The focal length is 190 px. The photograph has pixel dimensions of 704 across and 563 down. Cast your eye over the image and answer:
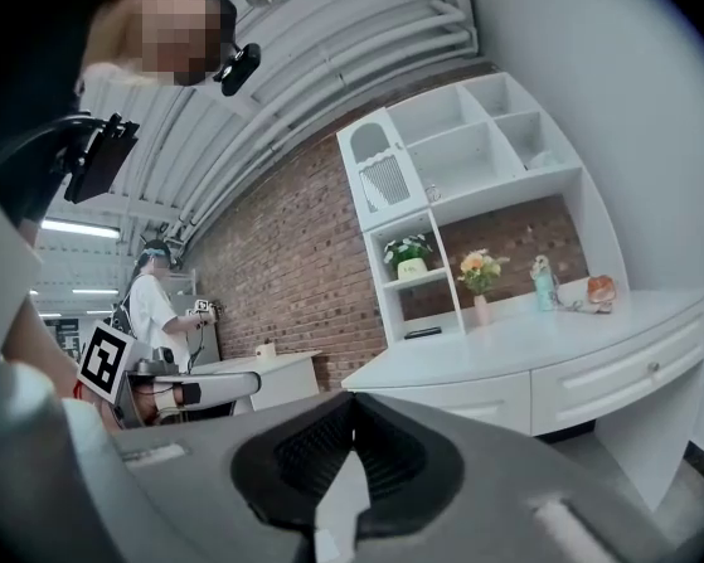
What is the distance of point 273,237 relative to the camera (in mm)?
1575

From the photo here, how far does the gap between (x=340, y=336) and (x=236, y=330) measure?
4.206 feet

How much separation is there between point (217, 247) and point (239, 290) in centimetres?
82.8

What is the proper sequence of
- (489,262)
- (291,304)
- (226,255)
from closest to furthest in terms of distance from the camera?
1. (489,262)
2. (291,304)
3. (226,255)

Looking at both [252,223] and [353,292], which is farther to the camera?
[252,223]

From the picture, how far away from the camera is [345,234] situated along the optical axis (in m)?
1.247

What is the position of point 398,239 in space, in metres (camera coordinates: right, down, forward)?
(0.227, -0.206, 0.912)

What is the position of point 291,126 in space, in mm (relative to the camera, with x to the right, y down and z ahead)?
(-553, -1429, 1465)

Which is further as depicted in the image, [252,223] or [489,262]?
[252,223]

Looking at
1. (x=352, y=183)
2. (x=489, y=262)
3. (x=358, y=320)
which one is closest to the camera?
(x=489, y=262)

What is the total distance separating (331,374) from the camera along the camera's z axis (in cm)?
120.1

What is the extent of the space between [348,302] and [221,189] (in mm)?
1901

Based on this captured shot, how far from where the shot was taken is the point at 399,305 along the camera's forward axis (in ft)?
3.055

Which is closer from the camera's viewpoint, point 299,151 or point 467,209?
point 467,209

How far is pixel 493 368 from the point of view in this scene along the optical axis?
287mm

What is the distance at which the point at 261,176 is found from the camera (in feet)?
5.895

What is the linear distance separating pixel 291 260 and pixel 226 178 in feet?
4.062

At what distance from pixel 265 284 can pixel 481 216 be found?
5.409 ft

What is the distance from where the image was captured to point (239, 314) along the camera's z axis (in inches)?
68.87

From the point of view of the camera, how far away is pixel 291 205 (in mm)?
1512

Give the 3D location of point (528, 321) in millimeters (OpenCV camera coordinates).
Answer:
(612, 128, 506)

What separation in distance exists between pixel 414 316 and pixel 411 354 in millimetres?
479

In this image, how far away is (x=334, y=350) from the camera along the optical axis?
3.966 feet
